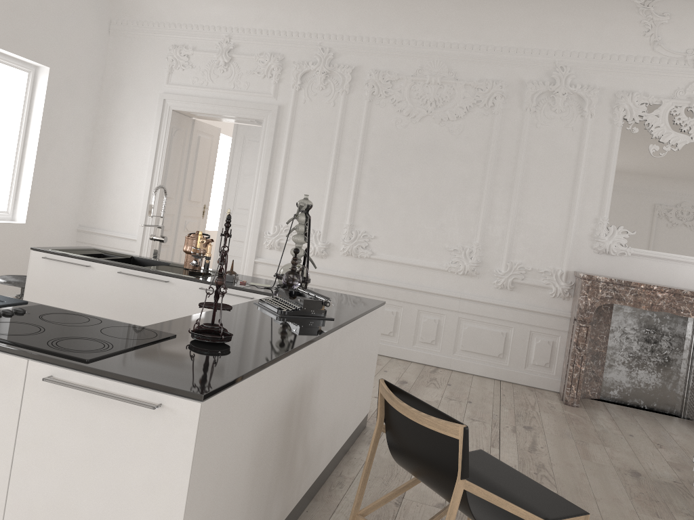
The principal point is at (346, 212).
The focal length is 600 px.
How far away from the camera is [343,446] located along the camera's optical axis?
11.7ft

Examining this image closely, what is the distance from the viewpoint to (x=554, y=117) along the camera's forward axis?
6.19m

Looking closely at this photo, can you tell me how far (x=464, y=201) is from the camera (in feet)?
20.9

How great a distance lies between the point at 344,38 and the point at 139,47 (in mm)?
2649

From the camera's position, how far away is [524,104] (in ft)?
20.6

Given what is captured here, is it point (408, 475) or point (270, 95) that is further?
point (270, 95)

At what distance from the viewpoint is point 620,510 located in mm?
3436

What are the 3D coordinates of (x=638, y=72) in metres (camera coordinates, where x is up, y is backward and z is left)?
(1.40, -6.00, -2.91)

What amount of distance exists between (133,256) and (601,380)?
15.3 ft

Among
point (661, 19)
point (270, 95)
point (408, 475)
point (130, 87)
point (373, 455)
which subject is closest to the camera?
point (373, 455)

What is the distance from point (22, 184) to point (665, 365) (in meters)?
7.09

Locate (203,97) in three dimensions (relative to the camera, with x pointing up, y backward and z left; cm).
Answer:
(137, -716, 171)

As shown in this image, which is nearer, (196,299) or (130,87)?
(196,299)

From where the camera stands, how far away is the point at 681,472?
4.24 metres

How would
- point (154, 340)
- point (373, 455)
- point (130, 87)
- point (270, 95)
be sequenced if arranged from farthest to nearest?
point (130, 87), point (270, 95), point (373, 455), point (154, 340)

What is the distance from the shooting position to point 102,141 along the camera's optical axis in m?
7.54

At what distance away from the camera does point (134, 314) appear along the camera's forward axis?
4002 millimetres

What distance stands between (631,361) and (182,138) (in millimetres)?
5788

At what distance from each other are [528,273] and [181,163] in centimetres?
450

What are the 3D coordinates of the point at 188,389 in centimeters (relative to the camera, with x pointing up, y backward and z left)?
(-50, -167, 44)

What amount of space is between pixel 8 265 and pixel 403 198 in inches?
173

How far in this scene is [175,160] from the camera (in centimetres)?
759

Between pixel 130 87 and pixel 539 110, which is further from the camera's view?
pixel 130 87
